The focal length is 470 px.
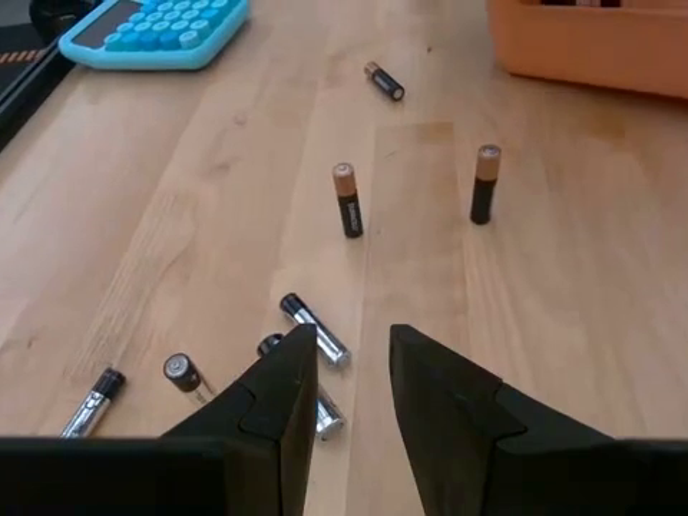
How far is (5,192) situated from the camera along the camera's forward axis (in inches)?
12.51

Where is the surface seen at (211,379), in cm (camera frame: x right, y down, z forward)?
(-6.0, 5.4, 20.5)

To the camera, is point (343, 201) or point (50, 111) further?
point (50, 111)

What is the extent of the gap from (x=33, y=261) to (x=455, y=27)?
34.5cm

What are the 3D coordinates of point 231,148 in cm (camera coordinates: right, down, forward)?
(-7.7, -7.4, 31.2)

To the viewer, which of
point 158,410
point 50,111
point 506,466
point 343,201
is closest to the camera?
point 506,466

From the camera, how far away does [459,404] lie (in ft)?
0.224

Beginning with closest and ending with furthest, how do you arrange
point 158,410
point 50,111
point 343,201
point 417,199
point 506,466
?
point 506,466
point 158,410
point 343,201
point 417,199
point 50,111

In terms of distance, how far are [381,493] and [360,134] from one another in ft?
0.702

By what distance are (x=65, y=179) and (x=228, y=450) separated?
348 millimetres

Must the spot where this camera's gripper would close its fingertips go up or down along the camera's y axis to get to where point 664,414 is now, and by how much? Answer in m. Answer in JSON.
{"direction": "down", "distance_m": 0.037}

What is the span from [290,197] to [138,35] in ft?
0.803

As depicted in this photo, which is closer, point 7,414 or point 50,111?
point 7,414

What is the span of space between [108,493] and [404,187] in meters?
0.244

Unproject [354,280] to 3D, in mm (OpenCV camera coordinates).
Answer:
(5, 11, 229)

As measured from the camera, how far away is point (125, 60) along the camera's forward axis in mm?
388

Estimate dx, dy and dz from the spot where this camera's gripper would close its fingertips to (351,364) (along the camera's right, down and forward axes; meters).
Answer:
(-0.001, 0.026, 0.091)

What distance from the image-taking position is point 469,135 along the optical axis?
286mm

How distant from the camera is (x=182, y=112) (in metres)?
0.350

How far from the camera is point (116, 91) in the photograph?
0.387m

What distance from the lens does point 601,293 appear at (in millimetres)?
207

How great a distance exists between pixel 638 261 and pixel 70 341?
0.275 m

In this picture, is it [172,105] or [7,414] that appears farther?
[172,105]

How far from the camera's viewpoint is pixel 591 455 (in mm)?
42

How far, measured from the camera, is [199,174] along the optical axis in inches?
11.80

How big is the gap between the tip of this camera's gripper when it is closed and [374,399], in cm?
8.9

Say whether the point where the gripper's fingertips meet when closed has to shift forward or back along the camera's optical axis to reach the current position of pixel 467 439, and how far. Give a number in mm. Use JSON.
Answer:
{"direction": "back", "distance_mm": 44}
